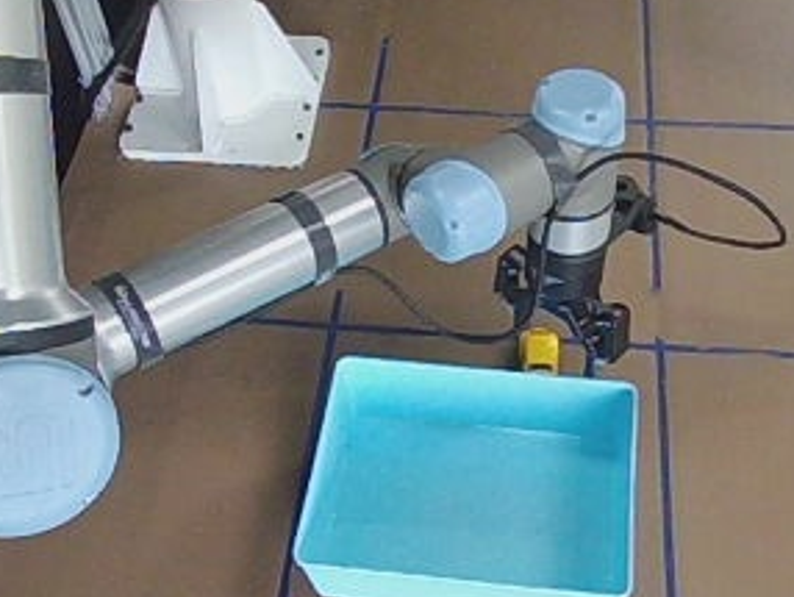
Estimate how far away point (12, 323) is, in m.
0.599
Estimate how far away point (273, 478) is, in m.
1.136
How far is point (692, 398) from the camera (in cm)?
119.4
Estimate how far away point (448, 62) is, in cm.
154.0
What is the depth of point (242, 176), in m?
1.401
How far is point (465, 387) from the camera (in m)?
1.124
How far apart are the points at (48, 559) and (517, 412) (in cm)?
52.8
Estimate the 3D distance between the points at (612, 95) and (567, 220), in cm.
11.5
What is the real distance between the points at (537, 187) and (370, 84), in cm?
78.0
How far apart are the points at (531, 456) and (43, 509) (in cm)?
61.7
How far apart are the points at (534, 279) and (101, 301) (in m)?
0.385
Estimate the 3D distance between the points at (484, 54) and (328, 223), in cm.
79.6
